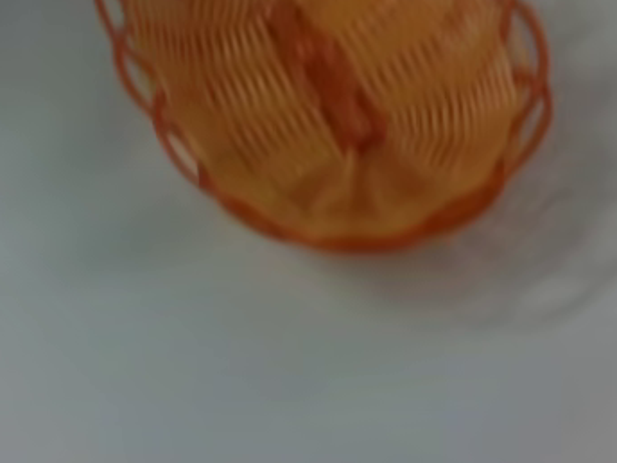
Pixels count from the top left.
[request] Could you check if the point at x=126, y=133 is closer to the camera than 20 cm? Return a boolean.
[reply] false
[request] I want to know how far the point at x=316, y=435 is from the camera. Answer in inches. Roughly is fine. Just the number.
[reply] 13
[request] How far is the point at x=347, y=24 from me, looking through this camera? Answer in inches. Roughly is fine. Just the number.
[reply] 15
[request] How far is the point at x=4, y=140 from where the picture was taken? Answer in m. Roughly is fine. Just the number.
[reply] 0.39
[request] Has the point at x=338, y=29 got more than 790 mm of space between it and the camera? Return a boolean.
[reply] false
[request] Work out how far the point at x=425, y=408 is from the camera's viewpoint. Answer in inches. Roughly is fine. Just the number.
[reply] 13
